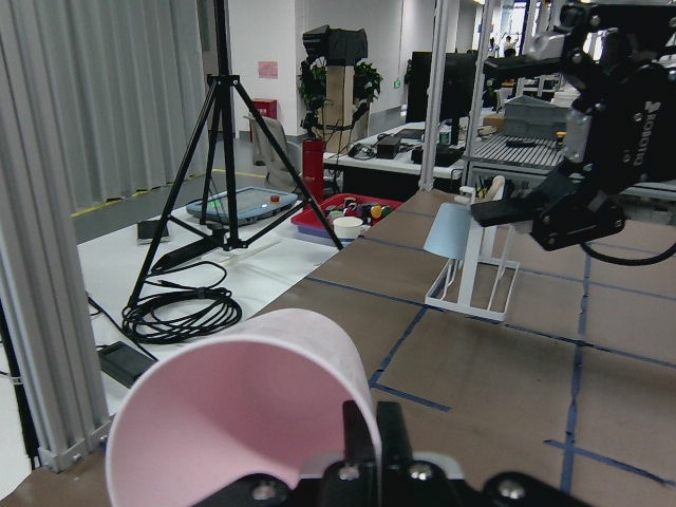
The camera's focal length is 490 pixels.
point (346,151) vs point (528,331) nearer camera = point (528,331)
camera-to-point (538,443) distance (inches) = 21.6
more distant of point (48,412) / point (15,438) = point (15,438)
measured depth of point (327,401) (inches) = 8.0
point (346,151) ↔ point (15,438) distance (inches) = 75.5
